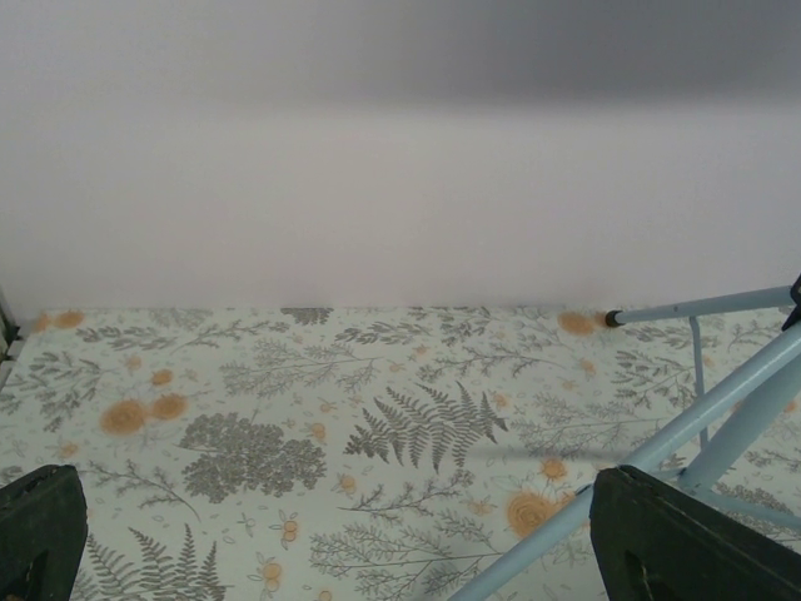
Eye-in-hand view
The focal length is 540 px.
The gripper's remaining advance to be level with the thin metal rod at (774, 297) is 0.262 meters.
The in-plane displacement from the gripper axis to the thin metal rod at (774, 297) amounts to 0.297 meters to the right and 0.081 meters down.
